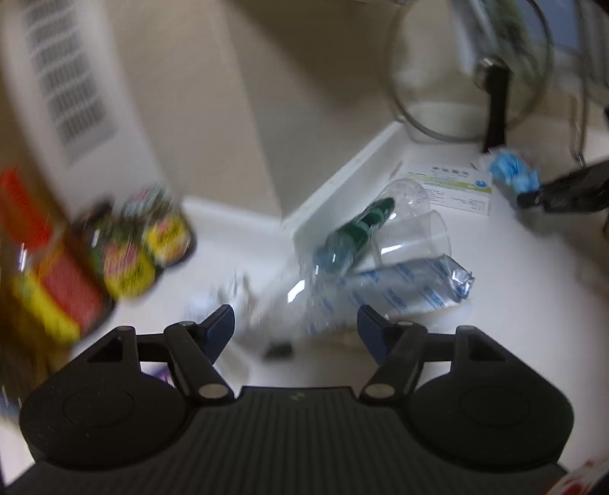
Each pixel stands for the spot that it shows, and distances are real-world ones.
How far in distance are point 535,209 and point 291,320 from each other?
12.60 inches

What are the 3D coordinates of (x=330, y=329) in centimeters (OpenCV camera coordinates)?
(2.6, 6.9, 21.3)

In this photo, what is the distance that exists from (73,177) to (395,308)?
15.08 inches

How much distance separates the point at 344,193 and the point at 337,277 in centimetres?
10.7

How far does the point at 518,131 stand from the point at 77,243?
28.46 inches

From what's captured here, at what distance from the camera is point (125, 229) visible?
284 mm

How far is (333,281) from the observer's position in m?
0.236

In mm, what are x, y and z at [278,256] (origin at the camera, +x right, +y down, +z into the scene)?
(-18, 15, 276)

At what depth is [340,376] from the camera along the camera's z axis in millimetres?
188

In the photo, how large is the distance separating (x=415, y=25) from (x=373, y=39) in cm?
20.2

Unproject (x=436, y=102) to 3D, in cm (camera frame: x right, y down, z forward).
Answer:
(28.3, -28.2, 47.8)

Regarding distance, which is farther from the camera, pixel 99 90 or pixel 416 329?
pixel 99 90

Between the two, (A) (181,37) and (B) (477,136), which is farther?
(B) (477,136)

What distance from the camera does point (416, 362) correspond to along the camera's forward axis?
0.073 meters

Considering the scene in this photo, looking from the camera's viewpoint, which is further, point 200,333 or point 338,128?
point 338,128

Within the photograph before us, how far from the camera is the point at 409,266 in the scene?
0.211 m

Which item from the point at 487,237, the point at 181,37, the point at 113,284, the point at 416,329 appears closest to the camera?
the point at 416,329

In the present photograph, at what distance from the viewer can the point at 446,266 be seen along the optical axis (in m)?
0.196

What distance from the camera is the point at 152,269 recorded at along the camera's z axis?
1.038 ft

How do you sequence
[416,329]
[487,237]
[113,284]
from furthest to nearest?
[113,284] > [487,237] > [416,329]

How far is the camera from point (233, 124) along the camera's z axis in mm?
216

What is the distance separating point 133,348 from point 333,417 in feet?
0.214

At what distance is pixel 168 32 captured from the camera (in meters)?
0.185
